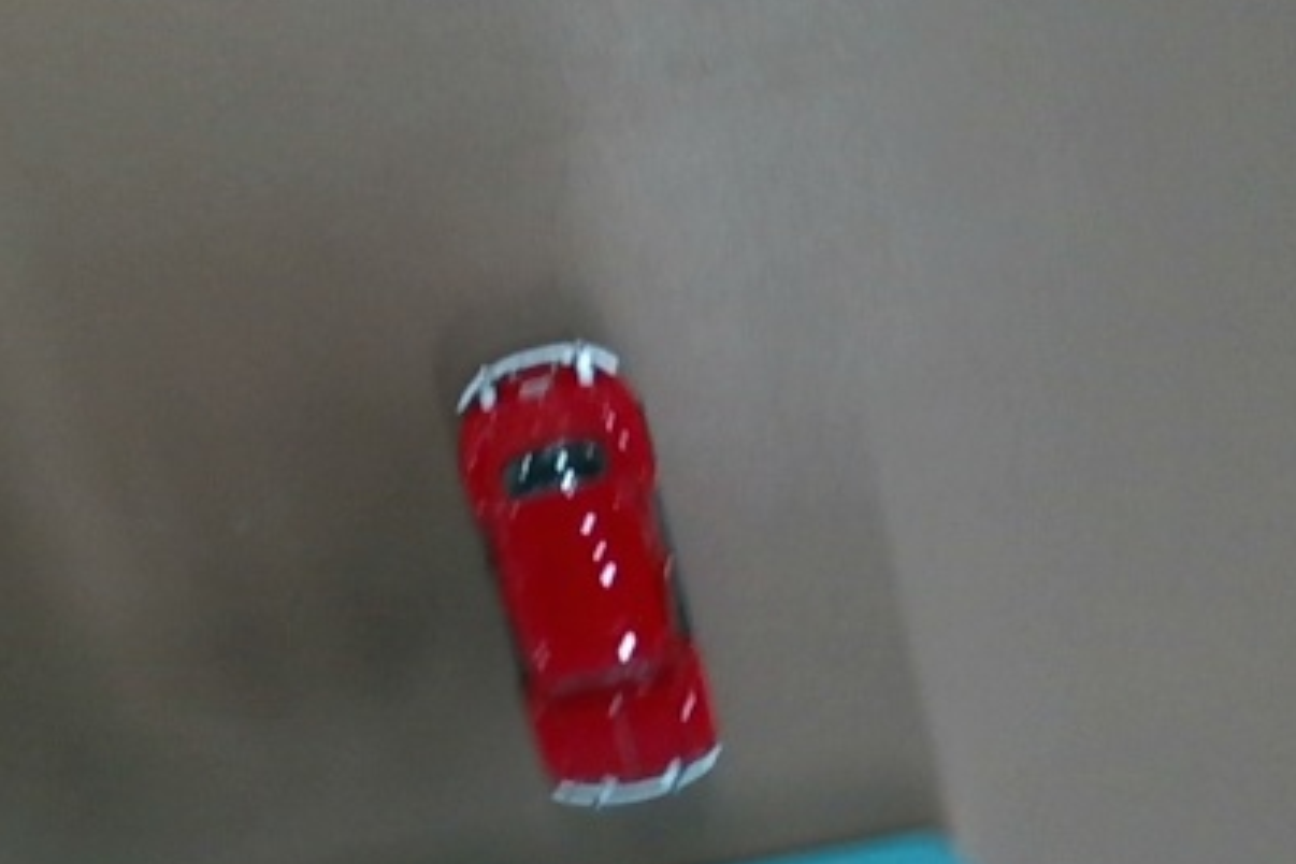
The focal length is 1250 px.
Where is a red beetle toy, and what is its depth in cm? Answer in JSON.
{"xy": [556, 440], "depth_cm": 28.4}
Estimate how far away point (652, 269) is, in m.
0.299
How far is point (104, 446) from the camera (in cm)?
32.0
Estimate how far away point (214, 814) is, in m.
0.345
